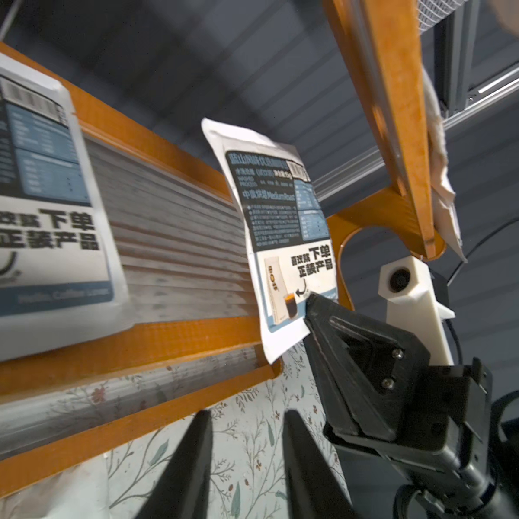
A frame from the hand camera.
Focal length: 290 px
Only counting the approach direction, the white-backed pouch near [290, 258] is forward of the fingertip plane by 8.8 centimeters.
In the wrist camera view, aligning the jaws with the white-backed pouch near [290, 258] takes a move of 2.6 centimeters to the right and 1.2 centimeters up.
